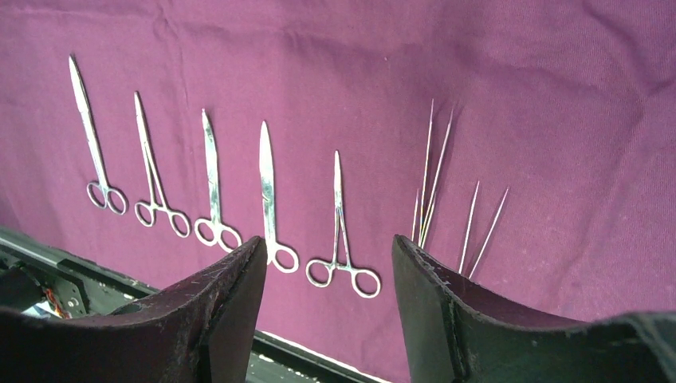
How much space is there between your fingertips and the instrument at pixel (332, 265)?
I estimate 0.144 meters.
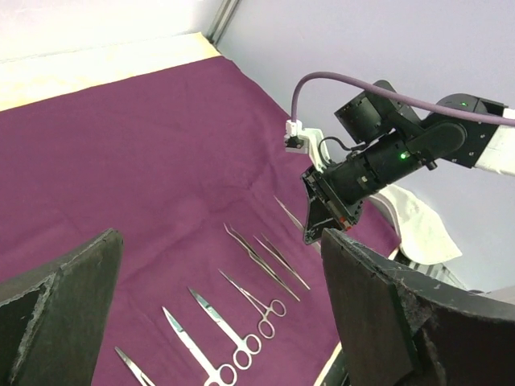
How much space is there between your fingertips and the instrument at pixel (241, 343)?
I estimate 0.388 meters.
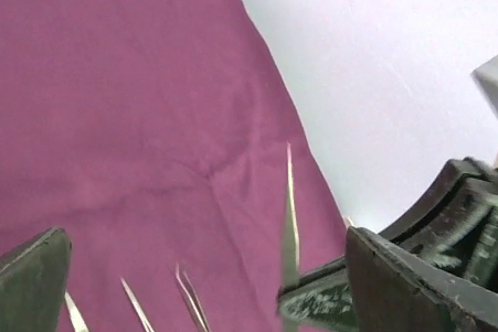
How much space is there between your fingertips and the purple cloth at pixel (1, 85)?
I estimate 0.346 meters.
